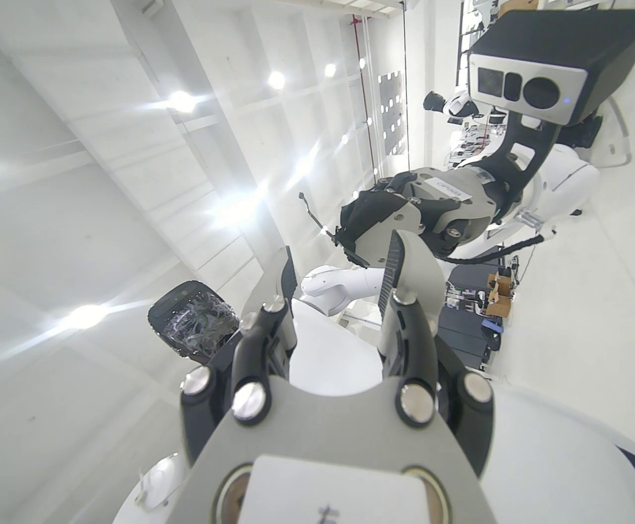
[request] What's the straight distance from the spot at pixel [578, 188] over to the spot at pixel [115, 355]? Report lengths in centimetres. Round it. Write numbers in words.
[reply] four hundred ninety-six centimetres
[request] Which is nearer to us in this shot, the spot at pixel [449, 108] or the spot at pixel [106, 143]?
[reply] the spot at pixel [449, 108]
[request] In this picture, how far from the camera is the spot at pixel [134, 81]? Report lengths in centimetres. Round it. Write numbers in words.
[reply] three hundred eleven centimetres
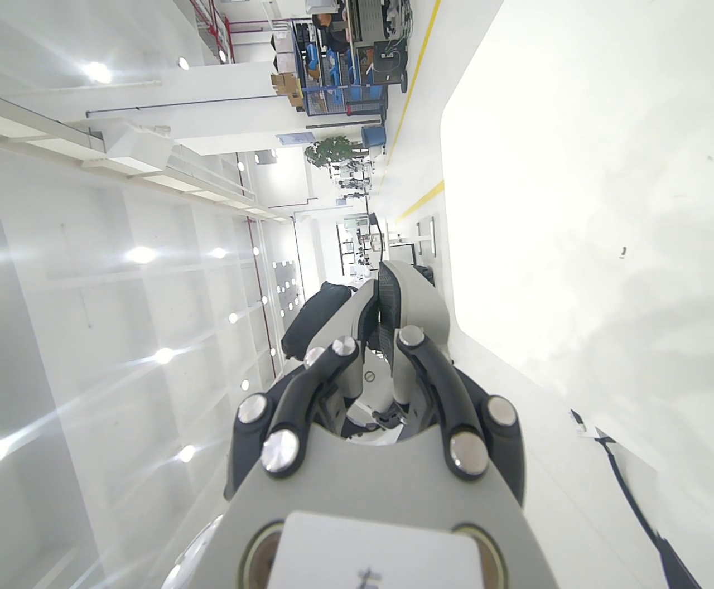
[request] What's the straight distance from the spot at pixel [505, 198] over to the spot at pixel [106, 530]? Report lengths in centimetres. Round it. Write numbers in words.
[reply] six hundred seven centimetres
[request] Which is nearer to us in this shot, the spot at pixel [448, 107] or the spot at pixel [664, 279]?
[reply] the spot at pixel [664, 279]
[request] In this picture, how far from the camera is the spot at pixel [504, 228]? Report lengths in centimetres. Round it. Write numbers in words.
[reply] forty-three centimetres
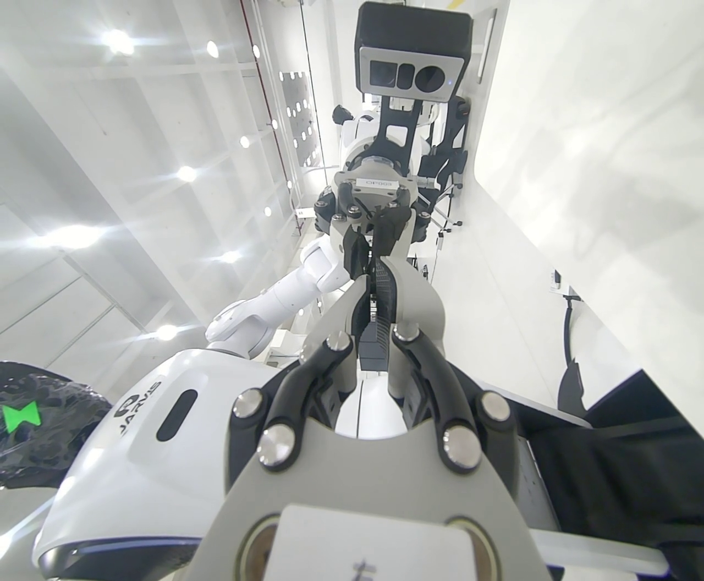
[request] What's the straight distance from the spot at pixel [230, 293] over to the spot at pixel [370, 195]? Report lengths in centimetres. Round it. Write numbers in words.
[reply] six hundred forty-nine centimetres
[request] Which is nearer to us in this shot, the spot at pixel [510, 360] or the spot at pixel [152, 71]?
[reply] the spot at pixel [510, 360]
[request] In this picture, how far from the camera is the spot at pixel [370, 195]? Report lengths in centimetres. Round it. Write numbers in words.
[reply] nineteen centimetres
